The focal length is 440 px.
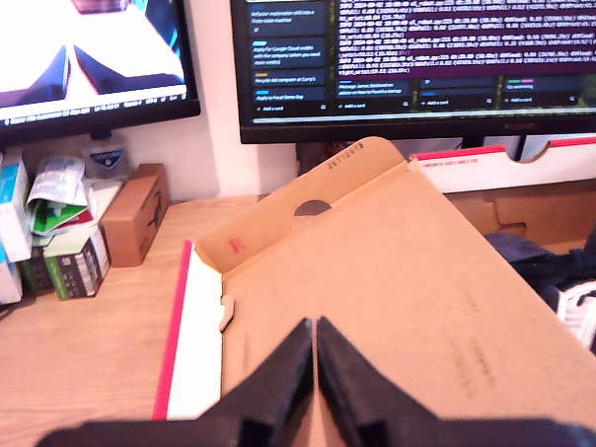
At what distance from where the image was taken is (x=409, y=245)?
304 mm

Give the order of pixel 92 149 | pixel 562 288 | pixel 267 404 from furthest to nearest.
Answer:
pixel 92 149
pixel 562 288
pixel 267 404

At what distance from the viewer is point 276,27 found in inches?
16.29

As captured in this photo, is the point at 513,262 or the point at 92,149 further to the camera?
the point at 92,149

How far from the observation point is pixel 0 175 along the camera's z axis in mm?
403

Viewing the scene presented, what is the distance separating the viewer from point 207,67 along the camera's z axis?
527 millimetres

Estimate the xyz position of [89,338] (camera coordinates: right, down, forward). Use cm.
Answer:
(-16.9, 9.4, 36.4)

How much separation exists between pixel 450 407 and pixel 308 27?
343 mm

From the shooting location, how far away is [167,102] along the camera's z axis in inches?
19.20

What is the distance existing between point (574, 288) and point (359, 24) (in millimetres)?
286

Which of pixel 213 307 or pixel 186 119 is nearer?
pixel 213 307

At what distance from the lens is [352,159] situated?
0.401 metres

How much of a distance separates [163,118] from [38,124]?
0.388ft

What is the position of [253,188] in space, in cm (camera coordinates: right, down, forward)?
(-6.1, -4.7, 61.0)

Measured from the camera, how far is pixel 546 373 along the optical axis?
19.0cm

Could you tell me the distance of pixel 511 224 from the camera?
0.437 m

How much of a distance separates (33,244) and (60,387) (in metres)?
0.141

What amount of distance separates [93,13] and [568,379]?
460mm

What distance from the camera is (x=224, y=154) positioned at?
1.910 feet

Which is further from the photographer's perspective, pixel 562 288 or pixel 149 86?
pixel 149 86

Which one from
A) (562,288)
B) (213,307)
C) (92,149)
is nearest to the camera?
(562,288)

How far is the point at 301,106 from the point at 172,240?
21.0 cm

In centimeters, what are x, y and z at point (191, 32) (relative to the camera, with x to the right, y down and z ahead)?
(-11.7, -21.2, 50.6)
